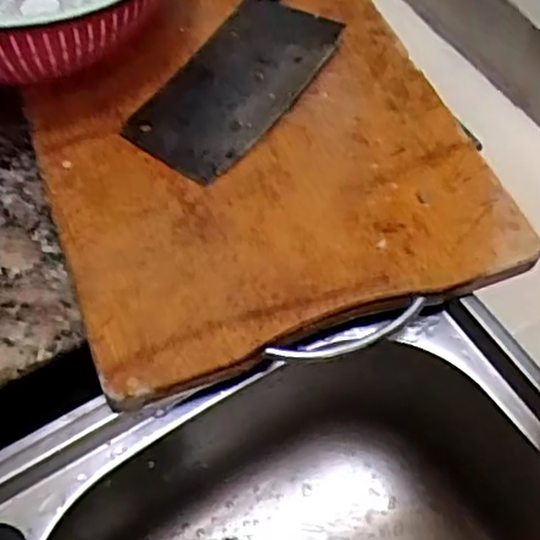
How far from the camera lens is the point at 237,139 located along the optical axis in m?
0.488

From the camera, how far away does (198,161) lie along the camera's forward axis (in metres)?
0.492

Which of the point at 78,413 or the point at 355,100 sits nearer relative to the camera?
the point at 78,413

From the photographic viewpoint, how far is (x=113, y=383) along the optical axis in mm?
401

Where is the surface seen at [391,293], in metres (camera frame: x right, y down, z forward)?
(0.077, 0.015, 0.437)

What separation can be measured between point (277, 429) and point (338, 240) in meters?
0.179

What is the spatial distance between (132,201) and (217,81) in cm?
11.6

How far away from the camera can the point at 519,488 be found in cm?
55.5

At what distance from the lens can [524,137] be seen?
5.070 ft

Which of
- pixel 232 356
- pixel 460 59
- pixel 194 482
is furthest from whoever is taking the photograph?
pixel 460 59

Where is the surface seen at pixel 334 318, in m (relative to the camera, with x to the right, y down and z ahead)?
(0.040, 0.030, 0.434)

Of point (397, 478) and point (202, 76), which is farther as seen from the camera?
point (397, 478)

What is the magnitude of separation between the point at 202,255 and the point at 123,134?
119 millimetres

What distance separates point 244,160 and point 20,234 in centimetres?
15.6

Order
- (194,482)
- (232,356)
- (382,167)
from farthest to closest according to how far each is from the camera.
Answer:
(194,482)
(382,167)
(232,356)

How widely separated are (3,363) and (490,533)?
388 mm

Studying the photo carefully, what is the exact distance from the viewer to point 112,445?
0.421 m

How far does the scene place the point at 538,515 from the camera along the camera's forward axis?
0.547m

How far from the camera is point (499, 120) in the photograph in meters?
1.608

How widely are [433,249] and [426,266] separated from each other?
0.60 inches

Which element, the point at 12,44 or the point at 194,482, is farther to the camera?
the point at 194,482

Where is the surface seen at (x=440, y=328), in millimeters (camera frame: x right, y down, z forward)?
(115, 39, 466)

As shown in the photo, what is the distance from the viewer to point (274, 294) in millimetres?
430
